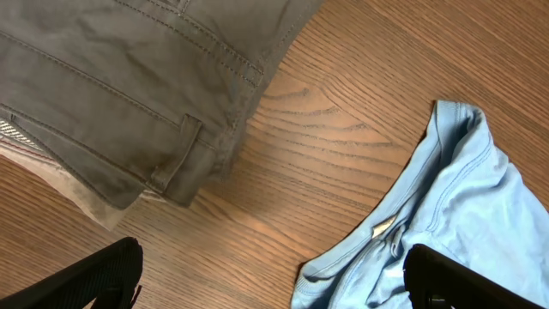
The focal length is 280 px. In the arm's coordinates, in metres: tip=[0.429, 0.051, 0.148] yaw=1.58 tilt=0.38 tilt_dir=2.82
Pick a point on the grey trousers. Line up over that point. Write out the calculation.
Grey trousers: at (135, 76)
Spot straight below the gripper: (252, 175)
Offset right in the picture ≈ -0.068 m
Offset up in the picture ≈ 0.070 m
Picture right, in the arm's axes = (cos(yaw), sin(yaw)) = (cos(1.58), sin(1.58)) = (-0.009, 1.000)
Picture up, in the arm's axes = (-sin(yaw), cos(yaw)) = (-1.000, -0.009)
Move = offset right × picture right + offset up × picture up = -0.068 × (-0.009, 1.000) + 0.070 × (-1.000, -0.009) = (-0.069, -0.069) m
Goal = tip + move = (0.429, 0.051) + (-0.069, -0.069) = (0.360, -0.018) m
Distance to move = √((-0.069)² + (-0.069)²) = 0.098 m
Lined up to begin with (within 0.02 m)? 0.098 ≥ 0.02, so no
